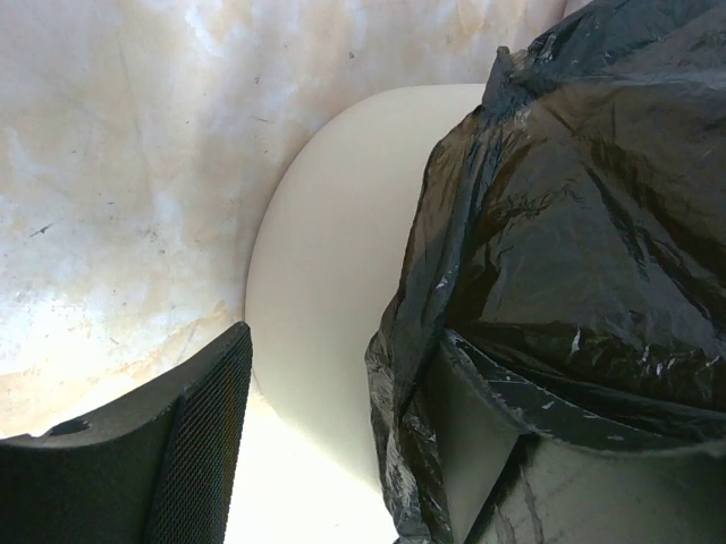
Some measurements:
Question: Gripper needs to go left or right to reach the trash bag at 609,249?
Answer: Right.

Question: Tell me the distance between the camera and the trash bag at 609,249. No need to be exact.
Answer: 11 centimeters.

